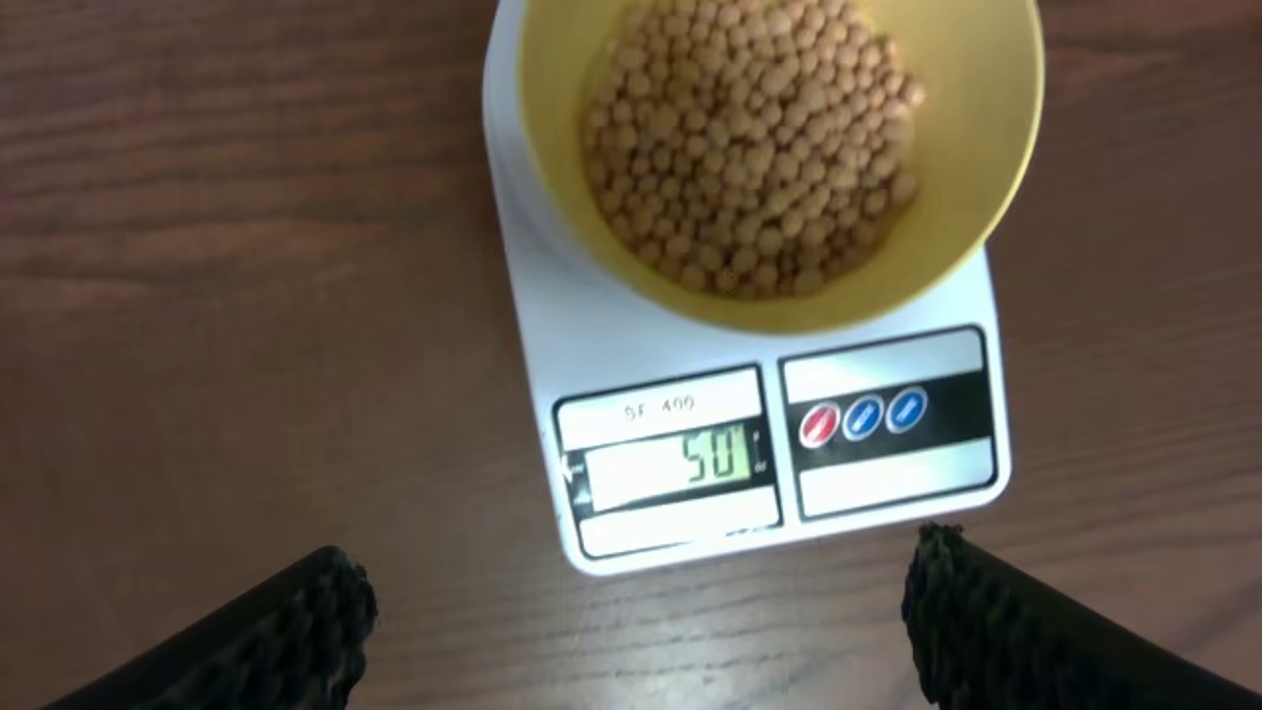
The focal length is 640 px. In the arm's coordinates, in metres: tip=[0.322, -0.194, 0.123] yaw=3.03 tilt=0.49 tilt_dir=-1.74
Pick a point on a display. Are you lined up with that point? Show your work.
Display: pixel (695, 460)
Going straight down, the gripper lands at: (623, 473)
Gap right in the image ~ 0.024 m
Gap up in the image ~ 0.005 m
Image right, in the arm's axes = (cos(yaw), sin(yaw)) = (cos(3.03), sin(3.03)) = (-0.994, 0.111)
Image up, in the arm's axes = (-sin(yaw), cos(yaw)) = (-0.111, -0.994)
Move = gap right * image right + gap up * image up = 0.024 * (-0.994, 0.111) + 0.005 * (-0.111, -0.994) = (-0.024, -0.002) m
Target = tip + move = (0.322, -0.194) + (-0.024, -0.002) = (0.298, -0.196) m
Distance to move = sqrt((-0.024)**2 + (-0.002)**2) = 0.024 m
Lined up (within 0.02 m)? 0.024 >= 0.02, so no
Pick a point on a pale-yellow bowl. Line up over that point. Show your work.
Pale-yellow bowl: pixel (971, 40)
Going straight down, the gripper lands at: (623, 473)
Gap right in the image ~ 0.086 m
Gap up in the image ~ 0.116 m
Image right, in the arm's axes = (cos(yaw), sin(yaw)) = (cos(3.03), sin(3.03)) = (-0.994, 0.111)
Image up, in the arm's axes = (-sin(yaw), cos(yaw)) = (-0.111, -0.994)
Move = gap right * image right + gap up * image up = 0.086 * (-0.994, 0.111) + 0.116 * (-0.111, -0.994) = (-0.098, -0.106) m
Target = tip + move = (0.322, -0.194) + (-0.098, -0.106) = (0.224, -0.300) m
Distance to move = sqrt((-0.098)**2 + (-0.106)**2) = 0.144 m
Lined up before moving (within 0.02 m)? 0.144 >= 0.02, so no
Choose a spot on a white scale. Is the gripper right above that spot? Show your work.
White scale: pixel (734, 440)
Going straight down, the gripper lands at: (623, 473)
Gap right in the image ~ 0.036 m
Gap up in the image ~ 0.011 m
Image right, in the arm's axes = (cos(yaw), sin(yaw)) = (cos(3.03), sin(3.03)) = (-0.994, 0.111)
Image up, in the arm's axes = (-sin(yaw), cos(yaw)) = (-0.111, -0.994)
Move = gap right * image right + gap up * image up = 0.036 * (-0.994, 0.111) + 0.011 * (-0.111, -0.994) = (-0.037, -0.007) m
Target = tip + move = (0.322, -0.194) + (-0.037, -0.007) = (0.285, -0.201) m
Distance to move = sqrt((-0.037)**2 + (-0.007)**2) = 0.038 m
Lined up (within 0.02 m)? 0.038 >= 0.02, so no
